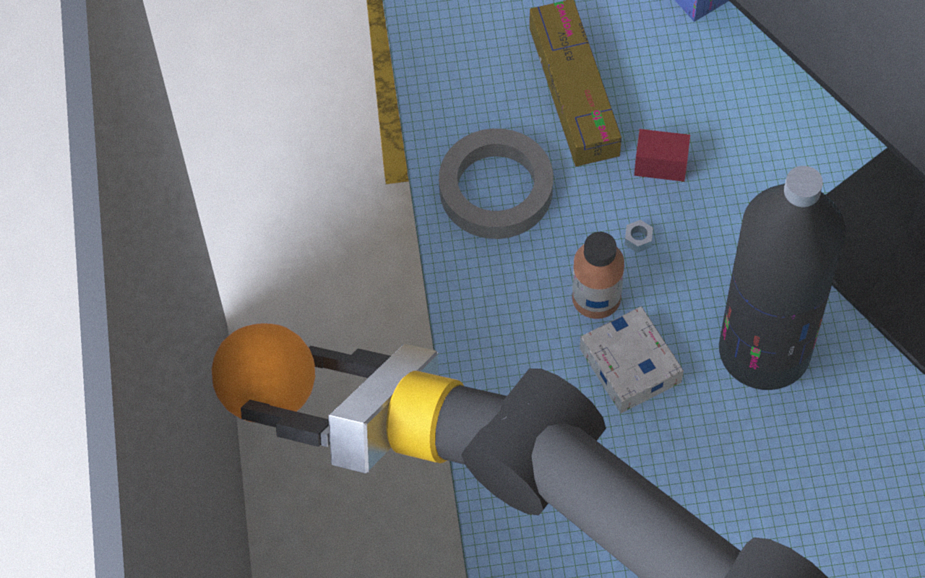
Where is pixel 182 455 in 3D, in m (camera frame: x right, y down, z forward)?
(-0.264, 0.157, 2.037)

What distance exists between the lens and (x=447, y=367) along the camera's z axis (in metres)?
2.045

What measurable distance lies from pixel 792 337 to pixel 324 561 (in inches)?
39.83

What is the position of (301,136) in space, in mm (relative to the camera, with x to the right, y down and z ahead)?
(-228, -216, 3067)

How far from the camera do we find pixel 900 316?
2.049 metres

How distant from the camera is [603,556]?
1953mm

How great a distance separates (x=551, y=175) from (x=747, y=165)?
7.77 inches

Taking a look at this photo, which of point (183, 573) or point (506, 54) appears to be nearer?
point (183, 573)

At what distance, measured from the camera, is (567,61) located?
7.077 ft

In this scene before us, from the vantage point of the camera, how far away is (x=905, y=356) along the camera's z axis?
2036mm

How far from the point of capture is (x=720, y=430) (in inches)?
79.08

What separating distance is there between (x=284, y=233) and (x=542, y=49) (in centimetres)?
90.1

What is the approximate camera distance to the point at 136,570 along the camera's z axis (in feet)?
5.157

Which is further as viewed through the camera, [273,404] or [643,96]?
[643,96]

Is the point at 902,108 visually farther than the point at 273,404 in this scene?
Yes

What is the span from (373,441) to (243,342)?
14.5 cm

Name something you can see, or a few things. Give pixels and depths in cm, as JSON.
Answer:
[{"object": "block", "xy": [662, 154], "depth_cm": 210.5}, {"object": "bottle", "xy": [597, 276], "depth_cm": 199.7}]

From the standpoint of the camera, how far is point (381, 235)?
2.990 metres
